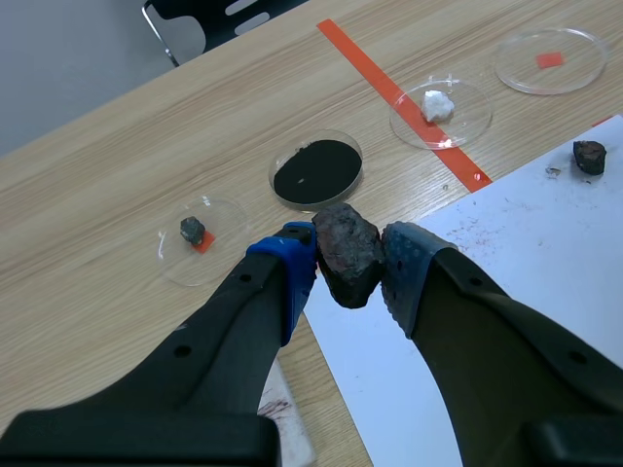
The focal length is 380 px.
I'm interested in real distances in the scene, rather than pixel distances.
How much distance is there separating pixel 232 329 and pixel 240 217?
0.280 m

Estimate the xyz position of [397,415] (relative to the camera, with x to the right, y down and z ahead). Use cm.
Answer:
(5.2, 11.1, 24.0)

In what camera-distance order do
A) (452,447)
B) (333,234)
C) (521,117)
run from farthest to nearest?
(521,117) → (452,447) → (333,234)

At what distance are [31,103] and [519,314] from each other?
3.737 ft

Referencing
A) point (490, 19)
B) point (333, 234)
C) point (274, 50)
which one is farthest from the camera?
point (274, 50)

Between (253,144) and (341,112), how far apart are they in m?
0.097

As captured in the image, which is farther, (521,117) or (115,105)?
(115,105)

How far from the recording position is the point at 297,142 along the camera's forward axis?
386mm

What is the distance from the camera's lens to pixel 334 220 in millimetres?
128

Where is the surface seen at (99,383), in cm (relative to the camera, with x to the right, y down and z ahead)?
(-17.2, 11.5, 30.3)

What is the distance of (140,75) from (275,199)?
887 millimetres

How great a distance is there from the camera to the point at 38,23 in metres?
0.830

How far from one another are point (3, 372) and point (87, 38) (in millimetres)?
863

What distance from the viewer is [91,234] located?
1.288ft

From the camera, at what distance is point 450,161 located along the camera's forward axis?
13.00 inches

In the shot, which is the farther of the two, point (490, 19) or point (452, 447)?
point (490, 19)

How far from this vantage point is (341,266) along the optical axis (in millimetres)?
129

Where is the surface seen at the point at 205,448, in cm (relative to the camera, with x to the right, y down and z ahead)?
(-1.3, 2.5, 4.5)

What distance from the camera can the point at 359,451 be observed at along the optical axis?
235mm

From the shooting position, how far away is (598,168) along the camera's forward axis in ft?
0.930

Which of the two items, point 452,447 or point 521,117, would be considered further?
point 521,117

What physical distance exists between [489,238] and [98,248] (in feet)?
1.175

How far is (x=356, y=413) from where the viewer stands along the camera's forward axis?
0.246 meters
